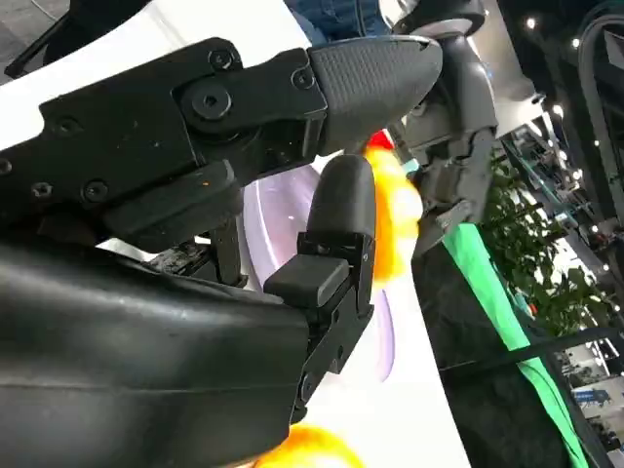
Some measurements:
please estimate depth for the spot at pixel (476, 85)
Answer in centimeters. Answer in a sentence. Its depth is about 22.4 cm.
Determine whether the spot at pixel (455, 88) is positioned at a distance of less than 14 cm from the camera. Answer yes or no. No
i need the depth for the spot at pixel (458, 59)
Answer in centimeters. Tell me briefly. 22.4 cm from the camera.
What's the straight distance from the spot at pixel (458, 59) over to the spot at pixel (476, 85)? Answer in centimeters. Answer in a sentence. That's roughly 1.8 cm.
